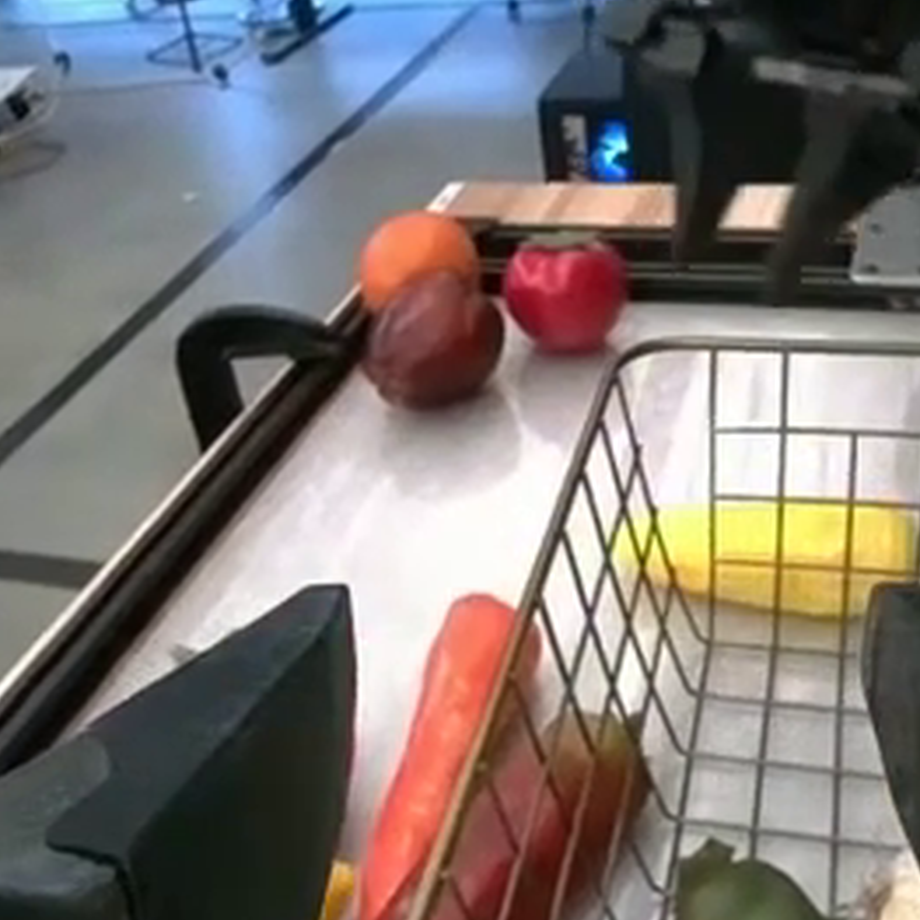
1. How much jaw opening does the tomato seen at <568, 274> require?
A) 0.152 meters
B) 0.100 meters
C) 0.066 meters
C
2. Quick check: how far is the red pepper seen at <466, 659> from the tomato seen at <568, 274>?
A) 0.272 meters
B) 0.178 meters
A
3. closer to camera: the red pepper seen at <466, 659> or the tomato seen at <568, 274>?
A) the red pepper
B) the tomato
A
